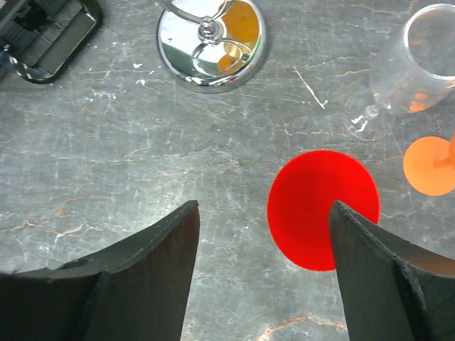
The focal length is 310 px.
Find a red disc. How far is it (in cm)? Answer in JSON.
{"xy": [324, 177], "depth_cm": 22.6}
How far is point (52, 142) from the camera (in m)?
0.399
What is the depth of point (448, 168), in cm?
38.0
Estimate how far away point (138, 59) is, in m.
0.410
